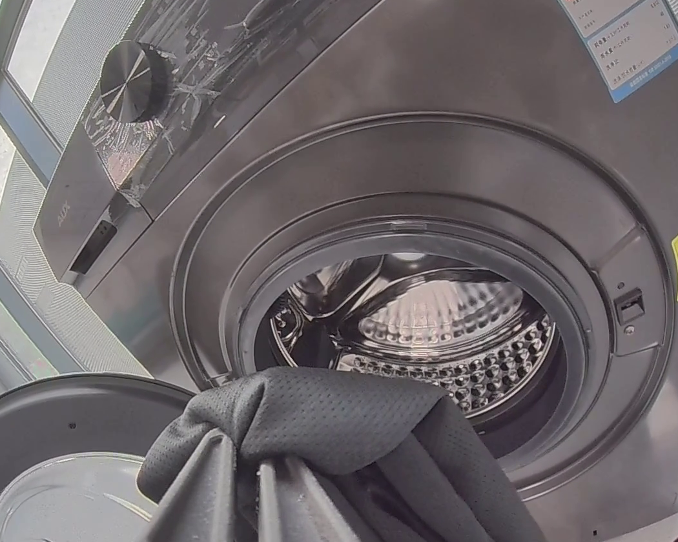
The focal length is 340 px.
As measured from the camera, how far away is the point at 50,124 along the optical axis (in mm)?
1056

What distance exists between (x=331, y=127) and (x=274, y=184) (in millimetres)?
58

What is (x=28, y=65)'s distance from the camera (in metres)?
0.903

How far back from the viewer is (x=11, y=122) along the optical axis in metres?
0.931

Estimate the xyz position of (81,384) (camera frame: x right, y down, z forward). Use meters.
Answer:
(-0.264, 0.128, 0.275)

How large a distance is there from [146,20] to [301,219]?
7.24 inches

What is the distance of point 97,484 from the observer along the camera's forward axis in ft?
0.815

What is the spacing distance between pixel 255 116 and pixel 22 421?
0.376 metres

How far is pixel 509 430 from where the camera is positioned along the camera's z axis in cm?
34.8

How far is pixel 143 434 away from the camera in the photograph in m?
0.297

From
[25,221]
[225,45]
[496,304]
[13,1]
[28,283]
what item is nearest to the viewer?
[225,45]

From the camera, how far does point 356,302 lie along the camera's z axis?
2.097 feet

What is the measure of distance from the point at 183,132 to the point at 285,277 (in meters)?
0.134

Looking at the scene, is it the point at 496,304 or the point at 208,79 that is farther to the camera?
the point at 496,304

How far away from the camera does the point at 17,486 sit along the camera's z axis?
21.3cm

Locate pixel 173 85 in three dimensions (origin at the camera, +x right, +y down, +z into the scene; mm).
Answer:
(-104, -125, 184)

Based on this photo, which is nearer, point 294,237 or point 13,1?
point 294,237

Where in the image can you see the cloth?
(341, 410)
